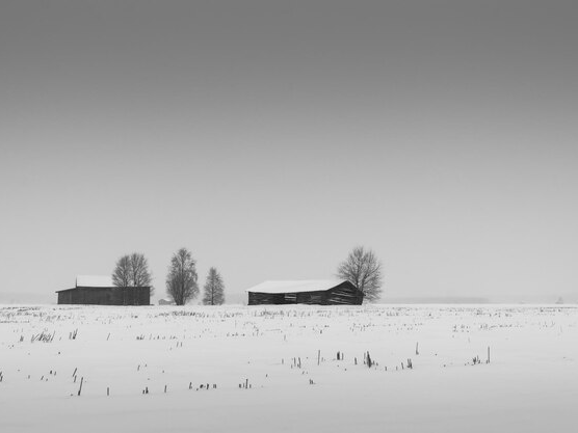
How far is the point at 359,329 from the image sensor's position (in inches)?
900

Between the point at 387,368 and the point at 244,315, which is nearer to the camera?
the point at 387,368

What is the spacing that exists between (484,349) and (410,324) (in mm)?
12006

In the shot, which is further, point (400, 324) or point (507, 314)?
point (507, 314)

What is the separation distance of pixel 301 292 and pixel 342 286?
652 cm

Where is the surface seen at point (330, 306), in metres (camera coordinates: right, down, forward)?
(5.12, 11.29, 64.03)

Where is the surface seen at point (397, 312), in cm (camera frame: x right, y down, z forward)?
(975, 861, 4610)

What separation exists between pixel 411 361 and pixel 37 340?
12.8 meters

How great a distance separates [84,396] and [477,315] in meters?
36.3

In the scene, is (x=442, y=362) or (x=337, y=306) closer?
(x=442, y=362)

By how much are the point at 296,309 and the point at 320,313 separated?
35.3ft

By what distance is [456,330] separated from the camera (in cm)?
2187

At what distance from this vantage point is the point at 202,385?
857 centimetres

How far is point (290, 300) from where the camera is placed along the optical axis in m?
74.9

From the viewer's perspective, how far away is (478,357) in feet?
42.0

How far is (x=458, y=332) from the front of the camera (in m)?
20.6

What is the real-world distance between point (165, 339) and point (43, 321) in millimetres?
15433

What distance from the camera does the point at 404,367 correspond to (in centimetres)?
1139

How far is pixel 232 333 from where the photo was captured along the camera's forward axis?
792 inches

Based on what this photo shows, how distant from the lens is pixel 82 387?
881cm

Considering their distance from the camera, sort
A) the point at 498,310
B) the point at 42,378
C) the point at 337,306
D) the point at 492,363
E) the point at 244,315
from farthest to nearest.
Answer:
the point at 337,306, the point at 498,310, the point at 244,315, the point at 492,363, the point at 42,378

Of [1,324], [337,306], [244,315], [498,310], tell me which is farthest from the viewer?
[337,306]

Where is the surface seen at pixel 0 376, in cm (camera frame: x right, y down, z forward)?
(-510, 284, 922)
